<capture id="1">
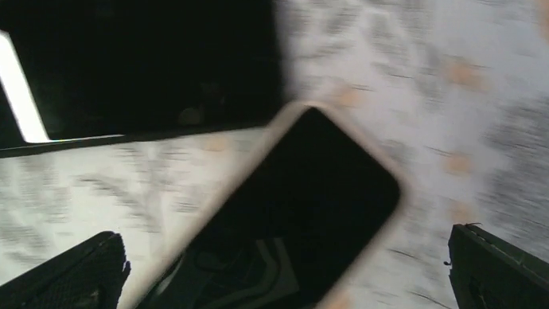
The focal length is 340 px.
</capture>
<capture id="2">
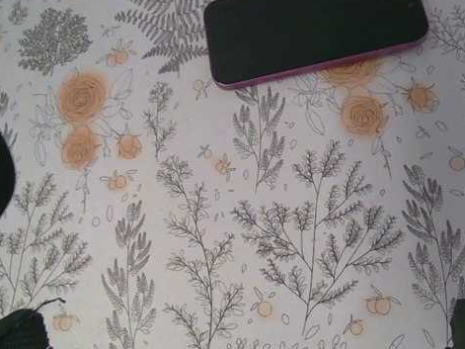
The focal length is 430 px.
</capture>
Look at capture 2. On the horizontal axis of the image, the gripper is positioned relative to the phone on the left.
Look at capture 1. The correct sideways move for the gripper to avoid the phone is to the right.
